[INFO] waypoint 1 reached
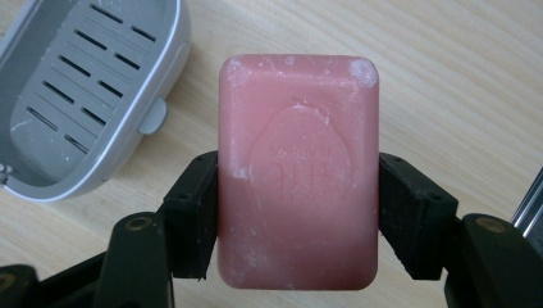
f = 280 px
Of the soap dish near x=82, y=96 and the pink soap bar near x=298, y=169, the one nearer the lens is the pink soap bar.
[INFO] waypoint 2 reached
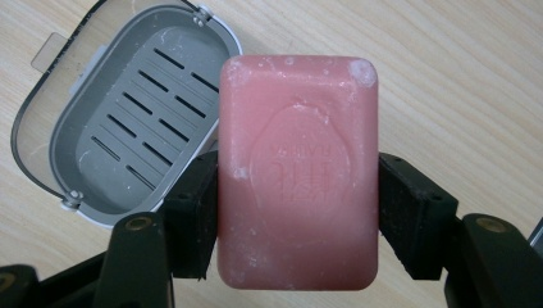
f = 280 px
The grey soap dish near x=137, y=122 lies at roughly 16.6 cm from the camera.
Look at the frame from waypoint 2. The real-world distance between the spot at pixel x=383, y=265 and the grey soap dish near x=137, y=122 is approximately 19.7 cm.
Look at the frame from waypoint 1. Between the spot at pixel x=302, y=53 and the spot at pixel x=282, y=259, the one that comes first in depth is the spot at pixel x=282, y=259.
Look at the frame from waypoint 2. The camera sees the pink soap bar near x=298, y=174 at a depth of 8.2 cm.
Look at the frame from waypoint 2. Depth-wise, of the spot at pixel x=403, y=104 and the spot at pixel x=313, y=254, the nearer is the spot at pixel x=313, y=254.
